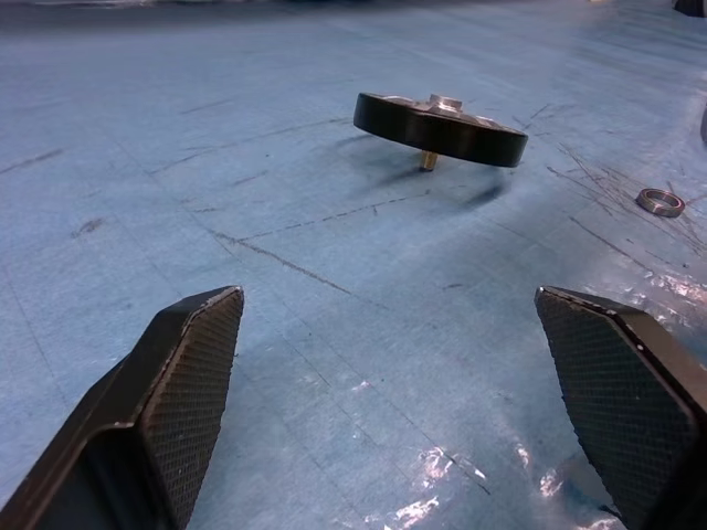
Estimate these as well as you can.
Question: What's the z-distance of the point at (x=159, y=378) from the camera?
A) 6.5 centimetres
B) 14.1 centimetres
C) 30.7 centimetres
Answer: A

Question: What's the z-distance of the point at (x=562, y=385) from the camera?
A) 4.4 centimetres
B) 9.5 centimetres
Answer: B

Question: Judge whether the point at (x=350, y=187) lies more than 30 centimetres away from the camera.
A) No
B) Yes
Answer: A

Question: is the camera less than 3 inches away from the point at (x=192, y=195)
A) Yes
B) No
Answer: B

